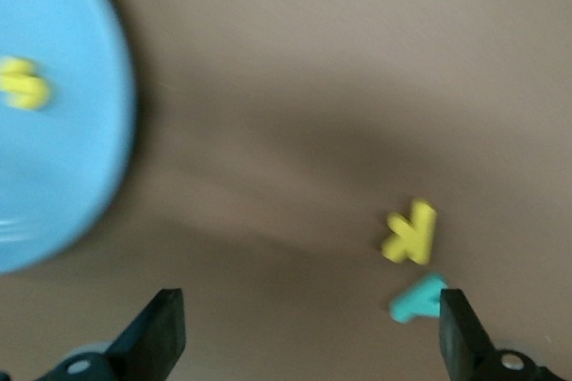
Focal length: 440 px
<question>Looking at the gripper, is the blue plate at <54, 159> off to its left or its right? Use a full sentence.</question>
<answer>With the gripper as reference, the blue plate at <54, 159> sits to the left.</answer>
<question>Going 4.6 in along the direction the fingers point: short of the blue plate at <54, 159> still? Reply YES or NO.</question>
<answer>NO.</answer>
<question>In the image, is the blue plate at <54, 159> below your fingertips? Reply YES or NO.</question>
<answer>NO.</answer>
